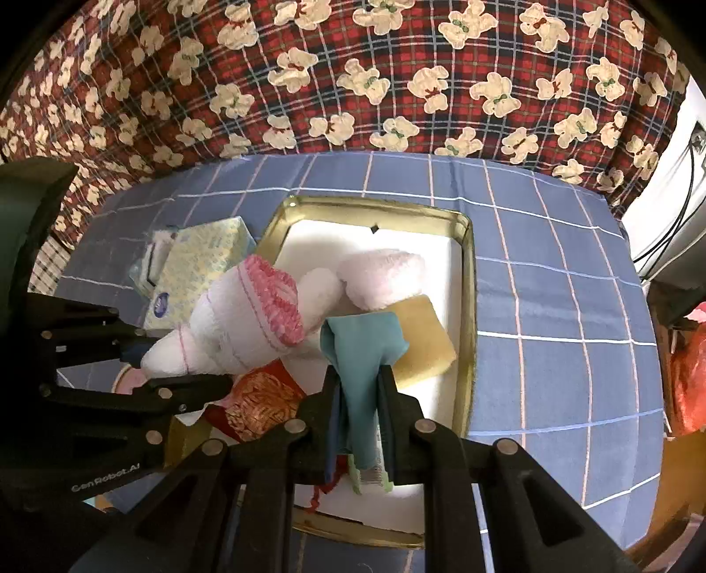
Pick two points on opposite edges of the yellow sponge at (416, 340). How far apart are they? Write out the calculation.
True size ≈ 6.2 cm
Opposite edges: (402, 300), (429, 378)
Size in pixels = √((429 - 402)² + (378 - 300)²) = 83 px
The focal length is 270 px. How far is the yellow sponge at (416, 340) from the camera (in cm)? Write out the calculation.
Distance = focal length · true size / size in pixels = 270 · 6.2 / 83 = 20.2 cm
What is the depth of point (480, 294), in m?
0.256
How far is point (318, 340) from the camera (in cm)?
23.9
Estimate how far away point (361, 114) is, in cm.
33.4
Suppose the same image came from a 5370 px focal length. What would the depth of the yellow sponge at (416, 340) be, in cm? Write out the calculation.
Distance = focal length · true size / size in pixels = 5370 · 6.2 / 83 = 401.1 cm
